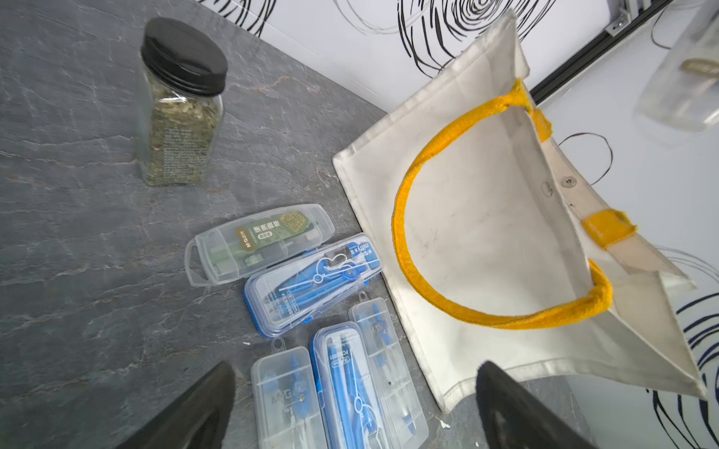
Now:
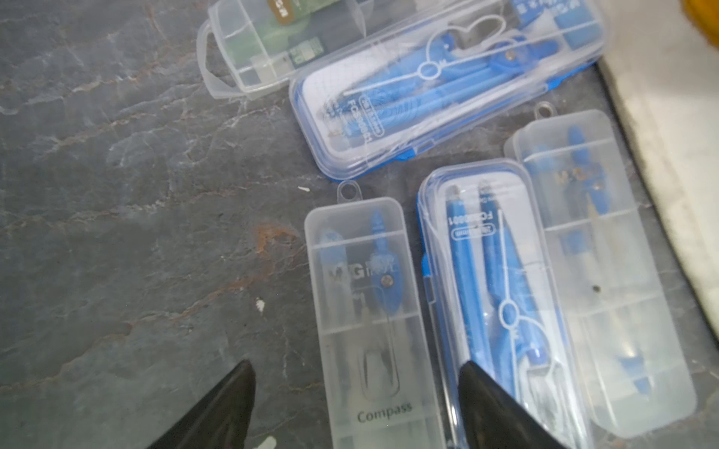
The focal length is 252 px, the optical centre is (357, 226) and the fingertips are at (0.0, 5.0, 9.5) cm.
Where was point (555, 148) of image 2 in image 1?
[368, 315]
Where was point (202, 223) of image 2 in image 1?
[170, 377]
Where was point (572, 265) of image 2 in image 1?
[380, 373]
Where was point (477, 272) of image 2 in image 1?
[343, 384]
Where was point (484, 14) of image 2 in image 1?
[338, 252]
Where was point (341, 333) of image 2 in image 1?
[275, 440]
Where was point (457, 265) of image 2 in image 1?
[334, 382]
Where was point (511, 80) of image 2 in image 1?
[350, 282]
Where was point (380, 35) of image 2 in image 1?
[294, 257]
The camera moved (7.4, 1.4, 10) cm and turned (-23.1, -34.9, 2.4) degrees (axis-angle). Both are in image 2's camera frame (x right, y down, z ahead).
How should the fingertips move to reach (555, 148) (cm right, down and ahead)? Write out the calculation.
In image 1: (368, 315)
Lens distortion: small, but non-square pixels can throw off triangulation
Depth ≈ 11.2 cm
Right of the camera ≈ 8.9 cm
Down from the camera ≈ -3.3 cm
From the fingertips = (right, down, depth) - fingertips = (8.9, -3.3, 11.2) - (0.0, 5.0, 9.5) = (8.9, -8.3, 1.7) cm
Is that point where the fingertips would close? no
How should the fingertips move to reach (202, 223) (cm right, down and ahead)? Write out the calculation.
In image 1: (170, 377)
Lens distortion: small
Without the rotation = (170, 377) rotated by (23.1, 34.9, -2.4) degrees = (363, 247)
Disparity in x = 363 - 202 = 161 px
Pixels from centre = 363 - 357 = 6 px
Depth = (focal length × move right - pixels from centre × move ahead) / disparity = (252 × 7.4 - 6 × 10) / 161 = (1864.8 - 60) / 161 = 1804.8 / 161 = 11.2 cm
Right of the camera = (x - centre x) × depth / focal length = (202 - 357) × 11.2 / 252 = -6.9 cm
Down from the camera = (y - centre y) × depth / focal length = (223 - 226) × 11.2 / 252 = -0.1 cm
From the fingertips = (right, down, depth) - fingertips = (-6.9, -0.1, 11.2) - (0.0, 5.0, 9.5) = (-6.9, -5.1, 1.7) cm
Is that point where the fingertips would close? no
